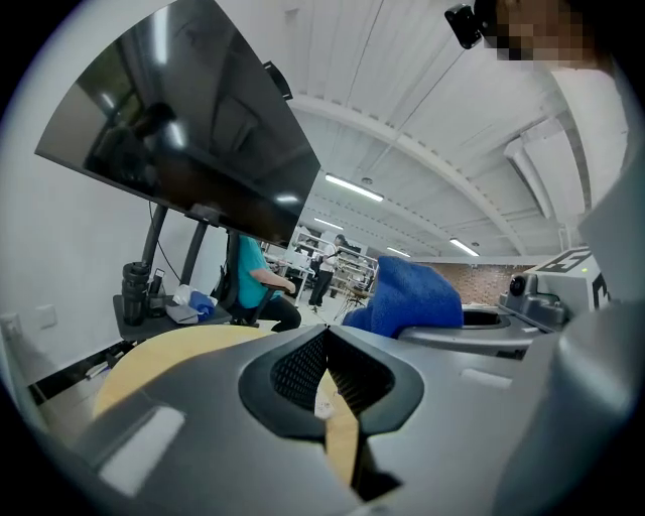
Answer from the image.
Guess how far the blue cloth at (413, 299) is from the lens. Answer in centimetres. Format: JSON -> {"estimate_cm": 10.4}
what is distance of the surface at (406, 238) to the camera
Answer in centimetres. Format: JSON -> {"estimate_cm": 454.5}
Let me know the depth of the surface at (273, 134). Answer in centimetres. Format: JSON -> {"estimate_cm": 60.3}
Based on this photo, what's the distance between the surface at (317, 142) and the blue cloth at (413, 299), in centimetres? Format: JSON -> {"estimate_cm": 298.5}
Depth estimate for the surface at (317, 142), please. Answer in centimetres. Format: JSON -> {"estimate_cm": 232.4}
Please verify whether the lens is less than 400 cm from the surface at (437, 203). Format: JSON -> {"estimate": true}
